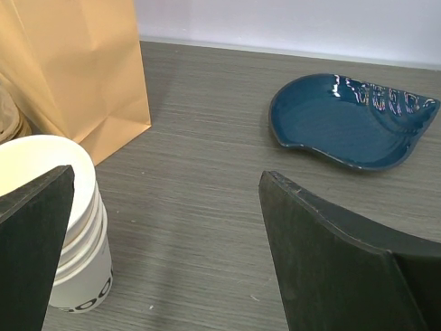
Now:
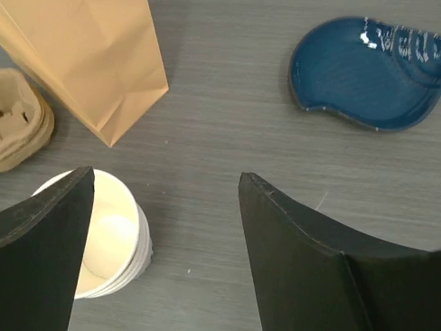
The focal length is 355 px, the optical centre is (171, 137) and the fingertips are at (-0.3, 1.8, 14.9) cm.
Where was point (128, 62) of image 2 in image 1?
[112, 79]
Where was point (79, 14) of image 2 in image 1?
[70, 5]
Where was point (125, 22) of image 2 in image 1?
[112, 31]
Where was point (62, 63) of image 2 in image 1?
[46, 50]
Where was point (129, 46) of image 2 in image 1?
[114, 61]
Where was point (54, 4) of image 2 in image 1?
out of view
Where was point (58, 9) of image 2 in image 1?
out of view
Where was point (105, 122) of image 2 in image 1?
[82, 138]
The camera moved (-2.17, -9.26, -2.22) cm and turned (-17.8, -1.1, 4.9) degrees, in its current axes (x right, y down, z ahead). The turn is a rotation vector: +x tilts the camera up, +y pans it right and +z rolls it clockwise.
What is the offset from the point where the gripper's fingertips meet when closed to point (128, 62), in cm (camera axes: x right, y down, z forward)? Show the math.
Same point in image 1: (112, 79)
Lens distortion: small
With the camera's turn undone = (112, 79) rotated by (17.8, 1.1, -4.9) degrees = (103, -38)
Parallax in y = -38 - 62 = -100 px
Pixels from centre = -38 - 137 = -175 px
Depth = (focal length × move down - pixels from centre × move ahead) / parallax = (355 × (-9.26) - (-175) × (-2.22)) / (-100) = (-3287.3 - 388.5) / (-100) = -3675.8 / (-100) = 36.8 cm
Right of the camera = (x - centre x) × depth / focal length = (128 - 171) × 36.8 / 355 = -4.5 cm
Down from the camera = (y - centre y) × depth / focal length = (62 - 137) × 36.8 / 355 = -7.8 cm
Offset = (right, down, depth) - fingertips = (-4.5, -7.8, 36.8) - (-0.3, 1.8, 14.9) = (-4.2, -9.6, 21.9) cm
Would the fingertips close on that exact spot? no
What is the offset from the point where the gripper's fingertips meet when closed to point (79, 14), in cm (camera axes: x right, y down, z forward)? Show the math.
Same point in image 1: (70, 5)
Lens distortion: small
With the camera's turn undone = (70, 5) rotated by (17.8, 1.1, -4.9) degrees = (41, -129)
Parallax in y = -129 - 14 = -143 px
Pixels from centre = -129 - 137 = -266 px
Depth = (focal length × move down - pixels from centre × move ahead) / parallax = (355 × (-9.26) - (-266) × (-2.22)) / (-143) = (-3287.3 - 590.52) / (-143) = -3877.82 / (-143) = 27.1 cm
Right of the camera = (x - centre x) × depth / focal length = (79 - 171) × 27.1 / 355 = -7.0 cm
Down from the camera = (y - centre y) × depth / focal length = (14 - 137) × 27.1 / 355 = -9.4 cm
Offset = (right, down, depth) - fingertips = (-7.0, -9.4, 27.1) - (-0.3, 1.8, 14.9) = (-6.7, -11.2, 12.2) cm
Would the fingertips close on that exact spot? no
